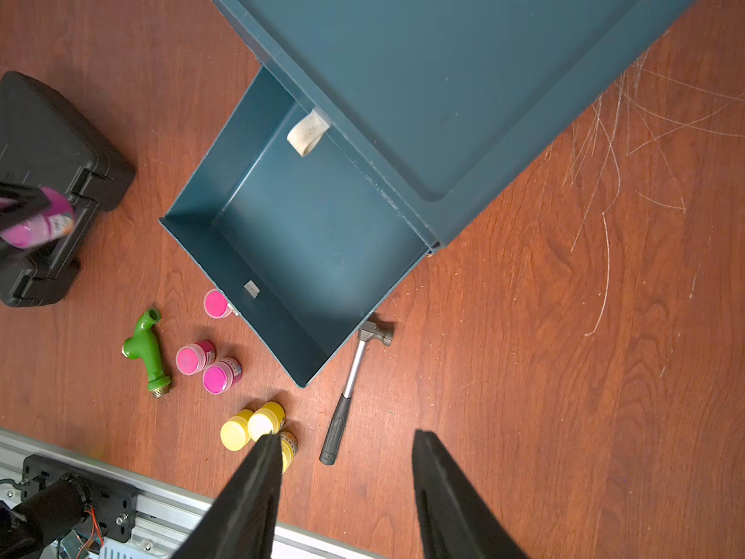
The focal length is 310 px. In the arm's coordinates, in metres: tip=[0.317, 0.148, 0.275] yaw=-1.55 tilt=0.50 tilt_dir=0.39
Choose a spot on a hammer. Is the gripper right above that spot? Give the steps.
Hammer: pixel (372, 332)
Where the gripper would land: (396, 324)
Gap right in the image ≈ -0.024 m
Gap up in the image ≈ -0.007 m
Image right, in the arm's axes = (cos(yaw), sin(yaw)) = (cos(-1.55), sin(-1.55)) = (0.021, -1.000)
Image up, in the arm's axes = (-sin(yaw), cos(yaw)) = (1.000, 0.021)
Move = gap right · image right + gap up · image up = -0.024 · (0.021, -1.000) + (-0.007) · (1.000, 0.021) = (-0.008, 0.024) m
Goal = tip + move = (0.317, 0.148) + (-0.008, 0.024) = (0.309, 0.172) m
Distance to move = √((-0.008)² + 0.024²) = 0.025 m
Lined up (within 0.02 m)? 0.025 ≥ 0.02, so no
